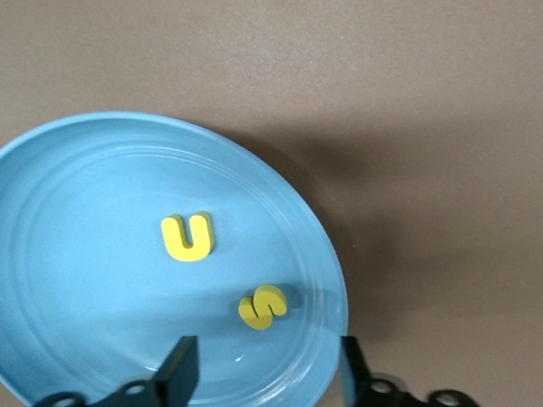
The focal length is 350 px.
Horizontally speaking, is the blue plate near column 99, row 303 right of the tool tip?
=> Nope.
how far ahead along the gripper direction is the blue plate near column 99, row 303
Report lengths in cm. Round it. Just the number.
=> 3
